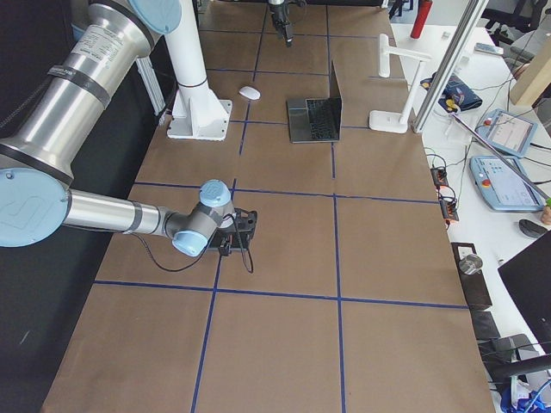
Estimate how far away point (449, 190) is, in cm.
135.2
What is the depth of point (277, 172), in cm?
130.9
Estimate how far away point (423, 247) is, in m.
1.115
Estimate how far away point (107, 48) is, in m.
0.530
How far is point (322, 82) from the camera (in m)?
1.665
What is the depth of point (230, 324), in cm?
96.6
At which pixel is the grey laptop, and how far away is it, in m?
(319, 119), 1.493 m
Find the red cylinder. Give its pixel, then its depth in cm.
(423, 13), 200.4 cm
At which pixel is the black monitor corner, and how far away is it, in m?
(527, 275), 0.900 m
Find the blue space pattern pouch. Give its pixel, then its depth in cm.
(456, 95), 171.9 cm
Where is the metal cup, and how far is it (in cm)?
(472, 263), 109.2 cm
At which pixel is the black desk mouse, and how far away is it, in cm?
(529, 228), 124.9 cm
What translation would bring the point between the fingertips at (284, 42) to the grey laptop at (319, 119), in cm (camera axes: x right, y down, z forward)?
16.9, 30.9, 10.2
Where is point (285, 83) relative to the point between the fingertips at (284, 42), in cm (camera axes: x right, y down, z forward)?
1.2, 7.9, 26.2
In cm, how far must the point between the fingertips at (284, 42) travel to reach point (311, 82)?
31.6
